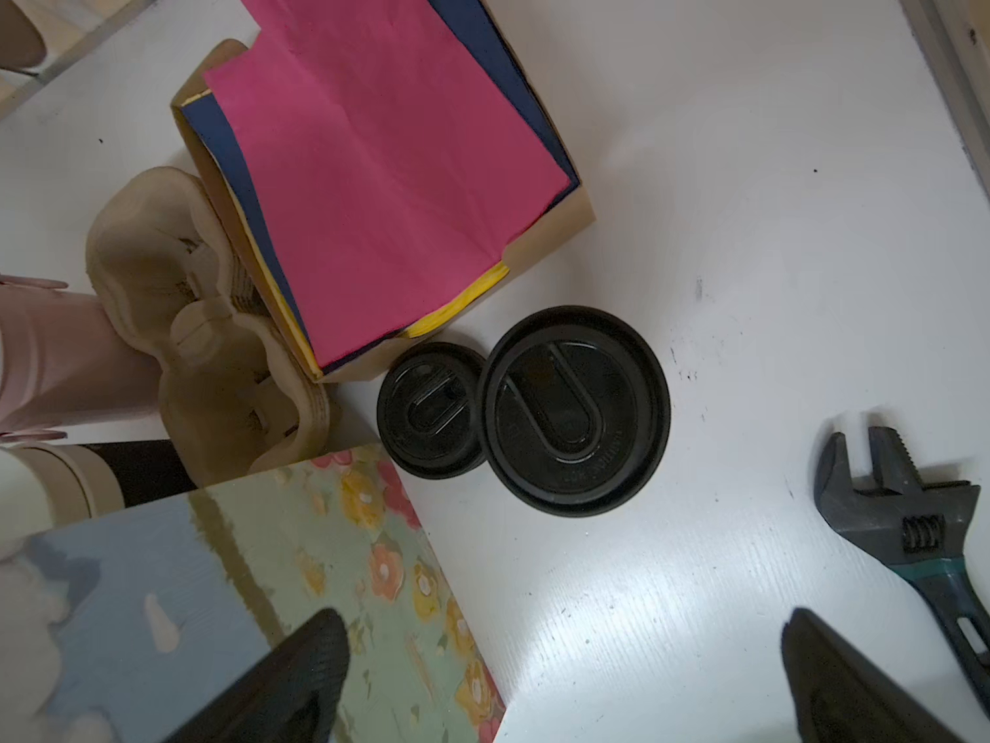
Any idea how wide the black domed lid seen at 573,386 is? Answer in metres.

Somewhere near 0.082 metres.

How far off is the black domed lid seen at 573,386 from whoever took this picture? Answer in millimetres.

Estimated at 189 millimetres.

